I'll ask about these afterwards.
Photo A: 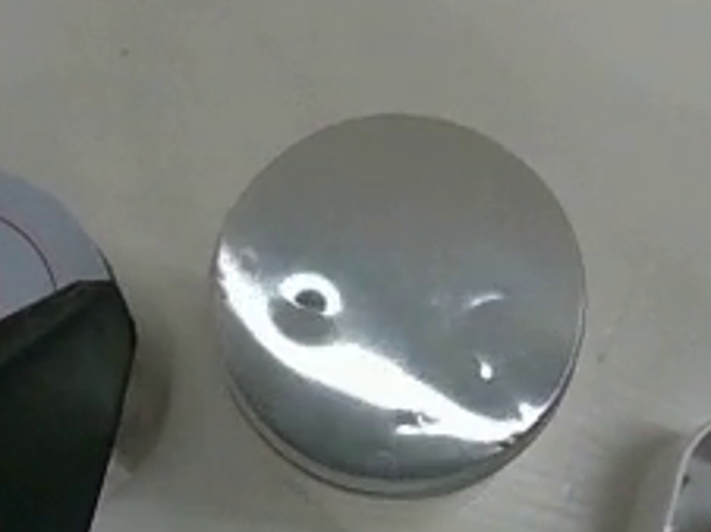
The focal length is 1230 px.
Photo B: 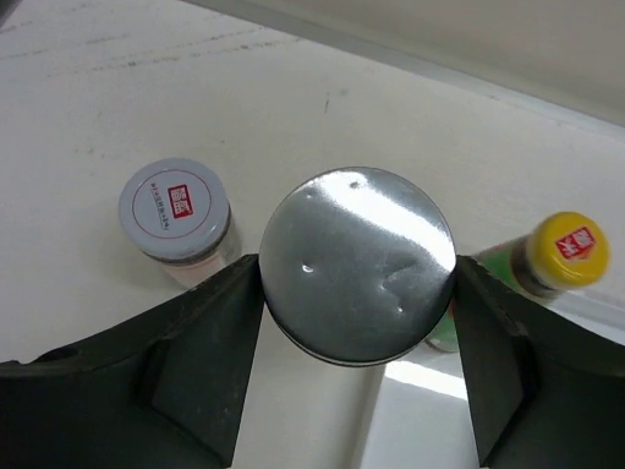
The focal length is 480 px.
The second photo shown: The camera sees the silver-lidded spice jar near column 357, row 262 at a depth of five inches.
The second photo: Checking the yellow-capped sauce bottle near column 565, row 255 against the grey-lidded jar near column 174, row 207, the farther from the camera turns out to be the grey-lidded jar.
